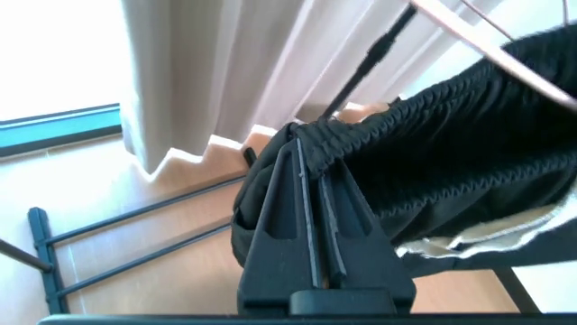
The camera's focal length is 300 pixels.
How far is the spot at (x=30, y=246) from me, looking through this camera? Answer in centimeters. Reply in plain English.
From the viewpoint of this photo, the spot at (x=30, y=246) is 87.1 centimeters away.
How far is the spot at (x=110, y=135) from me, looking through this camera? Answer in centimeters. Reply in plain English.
From the viewpoint of this photo, the spot at (x=110, y=135) is 111.8 centimeters away.
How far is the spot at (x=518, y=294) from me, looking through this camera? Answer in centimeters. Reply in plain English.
From the viewpoint of this photo, the spot at (x=518, y=294) is 131.8 centimeters away.
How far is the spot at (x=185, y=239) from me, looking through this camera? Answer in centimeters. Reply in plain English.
From the viewpoint of this photo, the spot at (x=185, y=239) is 103.3 centimeters away.
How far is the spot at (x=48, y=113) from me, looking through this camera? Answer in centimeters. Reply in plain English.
From the viewpoint of this photo, the spot at (x=48, y=113) is 102.4 centimeters away.
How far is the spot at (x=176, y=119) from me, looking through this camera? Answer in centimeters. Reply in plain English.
From the viewpoint of this photo, the spot at (x=176, y=119) is 99.0 centimeters away.
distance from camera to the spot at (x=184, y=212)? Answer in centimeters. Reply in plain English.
The spot at (x=184, y=212) appears at a camera distance of 107.8 centimeters.
